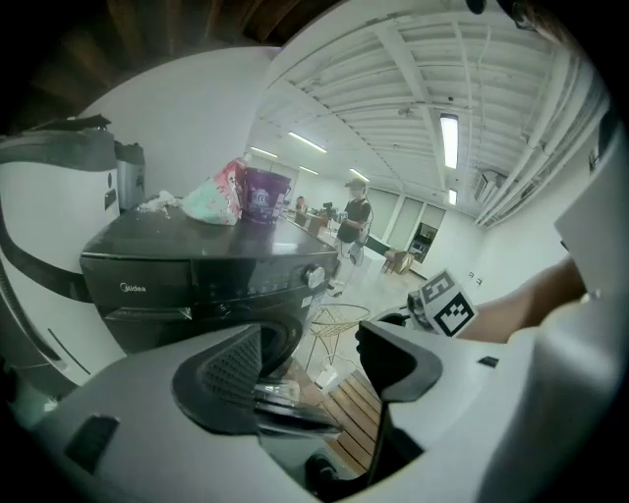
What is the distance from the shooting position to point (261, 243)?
0.33 metres

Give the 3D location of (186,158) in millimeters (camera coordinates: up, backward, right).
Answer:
(835, -938, -1071)

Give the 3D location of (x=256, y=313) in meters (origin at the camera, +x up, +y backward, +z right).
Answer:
(-0.137, -0.317, -0.122)

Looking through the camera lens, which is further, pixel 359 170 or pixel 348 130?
pixel 359 170

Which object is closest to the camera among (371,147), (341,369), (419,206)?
(341,369)

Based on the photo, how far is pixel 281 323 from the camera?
41.3 centimetres

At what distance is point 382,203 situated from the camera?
4794 millimetres

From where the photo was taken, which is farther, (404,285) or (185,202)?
(404,285)

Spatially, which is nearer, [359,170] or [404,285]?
[404,285]

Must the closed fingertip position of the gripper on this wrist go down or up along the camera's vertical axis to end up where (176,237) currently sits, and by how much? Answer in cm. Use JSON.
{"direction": "up", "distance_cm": 8.5}

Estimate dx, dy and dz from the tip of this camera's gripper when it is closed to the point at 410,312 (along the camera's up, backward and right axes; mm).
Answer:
(-54, -119, 176)

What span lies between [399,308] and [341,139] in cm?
371.1

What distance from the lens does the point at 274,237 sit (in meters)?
0.39

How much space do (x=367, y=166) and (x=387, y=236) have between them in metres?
2.42

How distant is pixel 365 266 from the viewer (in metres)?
2.69

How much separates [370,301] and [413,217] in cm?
374.9

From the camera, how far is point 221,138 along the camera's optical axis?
1.05m

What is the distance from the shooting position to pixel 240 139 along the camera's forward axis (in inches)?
46.24

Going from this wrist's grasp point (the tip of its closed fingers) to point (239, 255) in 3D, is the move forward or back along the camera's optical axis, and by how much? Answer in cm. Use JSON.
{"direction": "forward", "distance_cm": 13.7}

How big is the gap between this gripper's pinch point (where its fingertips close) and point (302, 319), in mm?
392

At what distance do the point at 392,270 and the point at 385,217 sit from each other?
1.99 m

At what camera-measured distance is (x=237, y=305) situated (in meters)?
0.28

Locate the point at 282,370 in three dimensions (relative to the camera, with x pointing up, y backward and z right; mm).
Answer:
(-670, -715, -152)

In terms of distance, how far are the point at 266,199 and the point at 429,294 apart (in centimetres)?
48.1

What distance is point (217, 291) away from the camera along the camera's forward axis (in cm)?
23.8

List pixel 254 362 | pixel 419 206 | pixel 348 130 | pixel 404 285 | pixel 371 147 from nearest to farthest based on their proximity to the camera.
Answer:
pixel 254 362, pixel 348 130, pixel 371 147, pixel 404 285, pixel 419 206

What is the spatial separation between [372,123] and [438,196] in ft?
10.13
